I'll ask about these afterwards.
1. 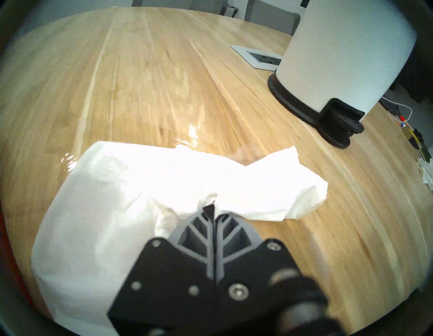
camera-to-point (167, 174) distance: 4.9 in
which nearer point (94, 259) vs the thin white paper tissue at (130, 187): Point (94, 259)
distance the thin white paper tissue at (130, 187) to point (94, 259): 2.0 in
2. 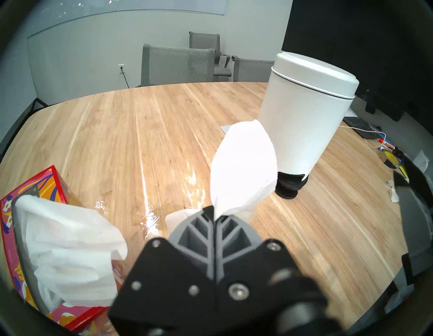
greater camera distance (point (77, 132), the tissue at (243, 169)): Point (77, 132)
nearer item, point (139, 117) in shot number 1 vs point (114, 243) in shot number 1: Point (114, 243) in shot number 1
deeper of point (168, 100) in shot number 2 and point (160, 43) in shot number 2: Point (160, 43) in shot number 2
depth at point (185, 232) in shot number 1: 3.4 in
